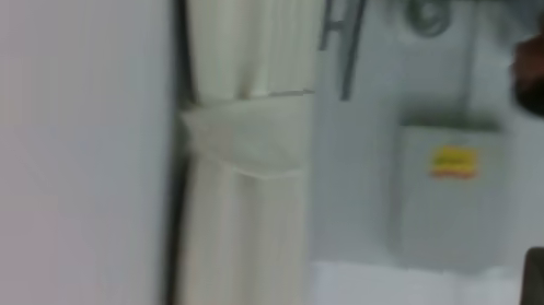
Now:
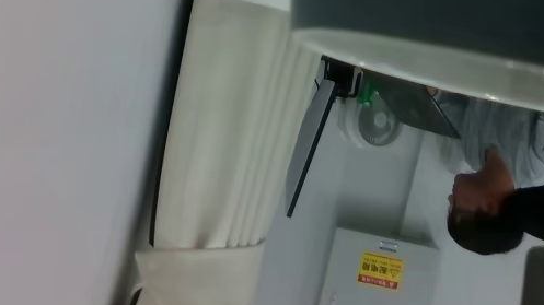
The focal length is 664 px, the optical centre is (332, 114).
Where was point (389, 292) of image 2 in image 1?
[464, 183]
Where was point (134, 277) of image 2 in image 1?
[184, 138]
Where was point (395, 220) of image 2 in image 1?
[460, 112]
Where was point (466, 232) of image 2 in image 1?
[534, 98]
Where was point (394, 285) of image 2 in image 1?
[468, 175]
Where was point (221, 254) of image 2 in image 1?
[266, 102]
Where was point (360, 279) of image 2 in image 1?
[434, 174]
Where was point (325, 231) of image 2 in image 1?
[391, 132]
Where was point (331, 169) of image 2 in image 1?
[387, 71]
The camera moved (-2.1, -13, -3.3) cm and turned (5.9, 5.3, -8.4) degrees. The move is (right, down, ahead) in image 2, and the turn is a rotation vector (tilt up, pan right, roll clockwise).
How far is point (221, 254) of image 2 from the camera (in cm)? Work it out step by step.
Match in image 1: (266, 102)
Lens distortion: small
Corrected for the turn = (266, 102) rotated by (-5.9, -5.3, 8.4) degrees = (201, 156)
Disparity in y = 156 − 254 = -98 px
Pixels from centre = 156 − 114 = 42 px
Depth = (focal length × move down − pixels from centre × move ahead) / disparity = (664 × (-13) − 42 × (-3.3)) / (-98) = (-8632 − (-138.6)) / (-98) = -8493.4 / (-98) = 86.7 cm
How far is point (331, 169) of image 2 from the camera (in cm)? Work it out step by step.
Match in image 1: (387, 71)
Lens distortion: small
Corrected for the turn = (387, 71) rotated by (-5.9, -5.3, 8.4) degrees = (326, 143)
Disparity in y = 143 − 169 = -26 px
Pixels from centre = 143 − 114 = 29 px
Depth = (focal length × move down − pixels from centre × move ahead) / disparity = (664 × (-13) − 29 × (-3.3)) / (-26) = (-8632 − (-95.7)) / (-26) = -8536.3 / (-26) = 328.3 cm
